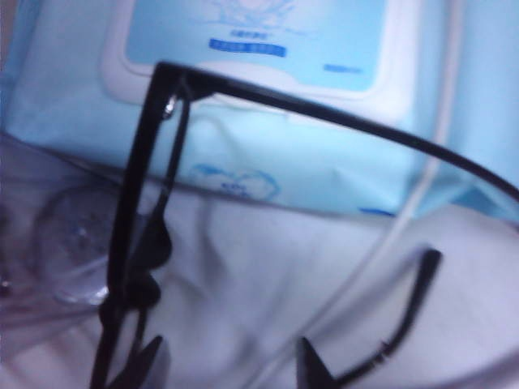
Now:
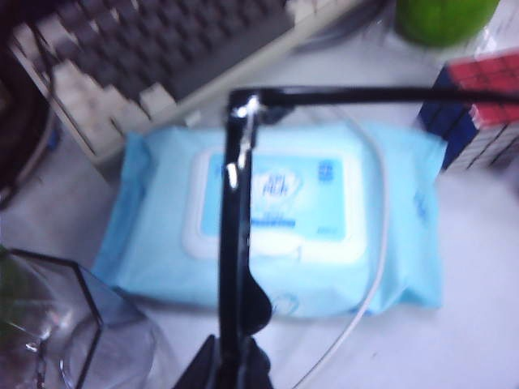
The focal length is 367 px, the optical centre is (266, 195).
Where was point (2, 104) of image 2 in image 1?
out of view
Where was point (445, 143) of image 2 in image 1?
out of view
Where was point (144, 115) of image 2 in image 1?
out of view
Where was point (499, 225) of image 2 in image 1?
out of view
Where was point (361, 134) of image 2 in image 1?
out of view
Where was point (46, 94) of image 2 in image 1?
out of view
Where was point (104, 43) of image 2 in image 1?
out of view
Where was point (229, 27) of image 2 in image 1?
out of view
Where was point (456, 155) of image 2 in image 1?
out of view
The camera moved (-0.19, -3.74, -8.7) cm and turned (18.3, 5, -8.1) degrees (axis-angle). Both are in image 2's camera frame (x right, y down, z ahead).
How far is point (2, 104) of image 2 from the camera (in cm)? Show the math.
Match in image 1: out of view, so can't triangulate
Depth ≈ 28.5 cm
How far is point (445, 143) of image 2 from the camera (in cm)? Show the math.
Match in image 1: out of view, so can't triangulate
Depth ≈ 27.4 cm
